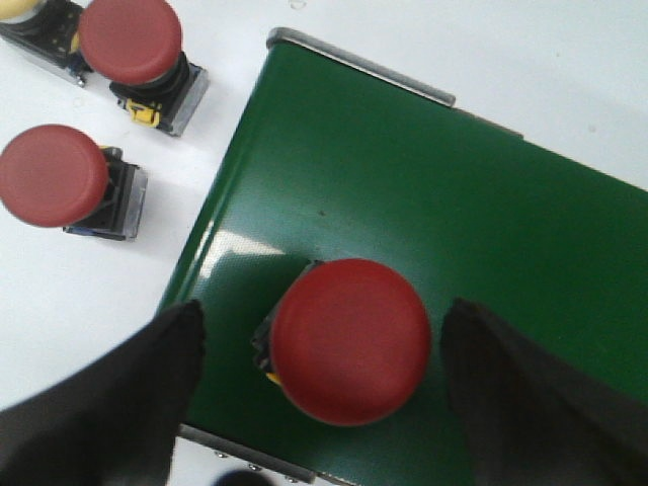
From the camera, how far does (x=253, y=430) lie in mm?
183

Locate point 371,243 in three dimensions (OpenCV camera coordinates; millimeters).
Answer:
(18, 9, 196)

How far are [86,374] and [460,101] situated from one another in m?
0.24

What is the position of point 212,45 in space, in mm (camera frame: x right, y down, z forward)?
(-61, -94, 269)

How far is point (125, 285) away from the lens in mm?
251

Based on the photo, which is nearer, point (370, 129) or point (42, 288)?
point (370, 129)

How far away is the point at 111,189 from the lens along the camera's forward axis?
0.683 ft

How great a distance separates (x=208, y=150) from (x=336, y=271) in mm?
163

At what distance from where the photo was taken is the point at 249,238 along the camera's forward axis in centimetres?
19.1

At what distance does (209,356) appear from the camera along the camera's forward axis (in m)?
0.18

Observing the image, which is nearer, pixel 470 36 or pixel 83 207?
pixel 83 207

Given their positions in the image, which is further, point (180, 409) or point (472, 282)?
point (472, 282)

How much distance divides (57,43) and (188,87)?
59 mm

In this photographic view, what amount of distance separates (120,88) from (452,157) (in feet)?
0.49

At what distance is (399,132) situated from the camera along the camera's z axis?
0.20 meters

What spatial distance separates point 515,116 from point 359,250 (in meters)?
0.14

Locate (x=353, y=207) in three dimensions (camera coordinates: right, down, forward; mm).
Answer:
(12, -5, 197)

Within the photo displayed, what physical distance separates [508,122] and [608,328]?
0.417 ft

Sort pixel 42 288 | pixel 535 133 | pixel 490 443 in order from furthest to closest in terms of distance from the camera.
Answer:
pixel 535 133
pixel 42 288
pixel 490 443

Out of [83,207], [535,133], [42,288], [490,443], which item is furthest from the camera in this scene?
[535,133]

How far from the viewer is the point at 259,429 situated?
183 mm

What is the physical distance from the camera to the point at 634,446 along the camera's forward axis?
6.4 cm

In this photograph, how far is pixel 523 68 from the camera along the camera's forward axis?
28.5cm
